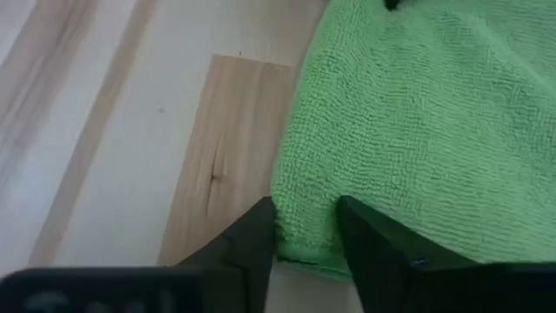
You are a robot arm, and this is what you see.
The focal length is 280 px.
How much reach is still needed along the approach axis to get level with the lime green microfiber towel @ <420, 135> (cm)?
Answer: roughly 1.4 cm
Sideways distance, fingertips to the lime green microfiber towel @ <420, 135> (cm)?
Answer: right by 4.6 cm
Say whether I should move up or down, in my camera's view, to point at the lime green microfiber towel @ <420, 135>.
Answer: up
